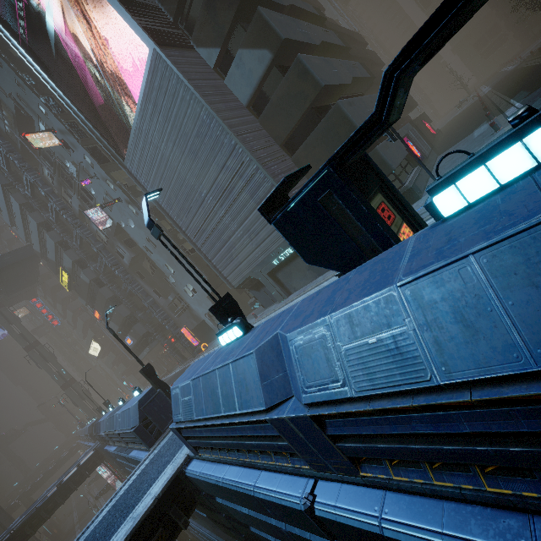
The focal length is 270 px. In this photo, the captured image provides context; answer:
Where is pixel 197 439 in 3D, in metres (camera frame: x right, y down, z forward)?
(-1.97, 4.57, 7.30)

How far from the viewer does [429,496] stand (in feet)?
9.88

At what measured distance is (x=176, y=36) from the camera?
15273 millimetres

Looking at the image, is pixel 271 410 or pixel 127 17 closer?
pixel 271 410

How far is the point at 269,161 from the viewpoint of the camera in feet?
49.6

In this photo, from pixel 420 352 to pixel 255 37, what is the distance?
57.3 ft

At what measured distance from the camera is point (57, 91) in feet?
65.4

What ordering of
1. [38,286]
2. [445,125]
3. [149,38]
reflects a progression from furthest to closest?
[38,286] > [445,125] > [149,38]

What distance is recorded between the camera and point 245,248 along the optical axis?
1802 centimetres

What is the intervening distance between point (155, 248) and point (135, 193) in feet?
17.5

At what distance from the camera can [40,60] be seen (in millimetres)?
20469

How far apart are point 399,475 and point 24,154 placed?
44.9m

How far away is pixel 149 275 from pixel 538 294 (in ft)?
118

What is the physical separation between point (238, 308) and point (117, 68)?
132 ft

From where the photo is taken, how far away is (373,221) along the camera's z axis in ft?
13.7

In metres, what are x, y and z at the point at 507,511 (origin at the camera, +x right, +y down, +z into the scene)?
(2.18, 2.21, 2.48)

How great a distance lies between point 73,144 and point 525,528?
110 ft

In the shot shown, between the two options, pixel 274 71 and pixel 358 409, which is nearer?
pixel 358 409

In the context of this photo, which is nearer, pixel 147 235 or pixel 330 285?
pixel 330 285

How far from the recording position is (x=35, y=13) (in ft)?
79.5

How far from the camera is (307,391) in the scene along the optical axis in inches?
140

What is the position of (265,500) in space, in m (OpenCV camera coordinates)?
(-0.09, 4.27, 5.01)

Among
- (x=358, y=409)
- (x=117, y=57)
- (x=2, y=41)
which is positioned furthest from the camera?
(x=117, y=57)
